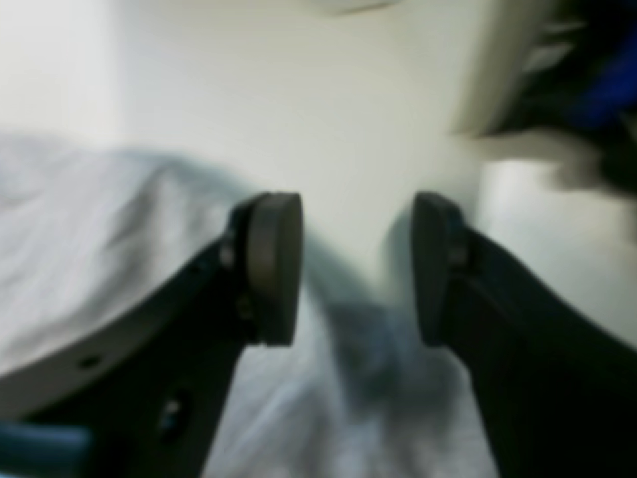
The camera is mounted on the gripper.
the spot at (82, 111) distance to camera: 20.6 centimetres
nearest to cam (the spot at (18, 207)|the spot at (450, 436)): the spot at (450, 436)
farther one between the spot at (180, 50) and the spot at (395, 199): the spot at (180, 50)
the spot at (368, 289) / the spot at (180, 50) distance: 17.3 centimetres
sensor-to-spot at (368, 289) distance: 16.4 centimetres
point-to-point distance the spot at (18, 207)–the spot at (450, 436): 22.3 centimetres
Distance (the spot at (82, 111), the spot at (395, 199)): 17.3 centimetres
